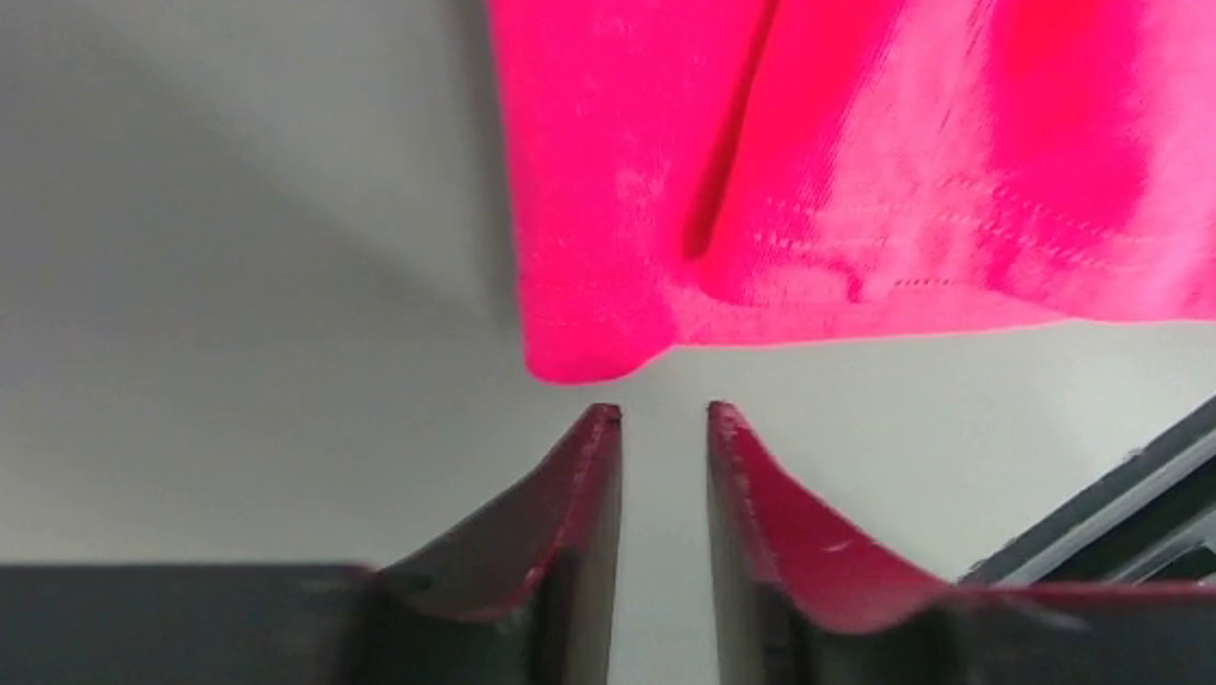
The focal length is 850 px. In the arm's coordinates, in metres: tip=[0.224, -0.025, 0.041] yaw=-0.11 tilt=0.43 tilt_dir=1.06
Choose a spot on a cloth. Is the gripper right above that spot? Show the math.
Cloth: pixel (859, 66)
Going straight down, the gripper lands at: (646, 373)
Gap right in the picture ≈ 0.033 m
Gap up in the picture ≈ 0.060 m
Picture right, in the arm's axes = (cos(yaw), sin(yaw)) = (cos(-0.11), sin(-0.11)) = (0.994, -0.110)
Picture up, in the arm's axes = (-sin(yaw), cos(yaw)) = (0.110, 0.994)
Move = gap right × picture right + gap up × picture up = 0.033 × (0.994, -0.110) + 0.060 × (0.110, 0.994) = (0.039, 0.056) m
Target = tip + move = (0.224, -0.025) + (0.039, 0.056) = (0.263, 0.031) m
Length of the move = √(0.039² + 0.056²) = 0.068 m
Lined up (within 0.02 m)? 0.068 ≥ 0.02, so no
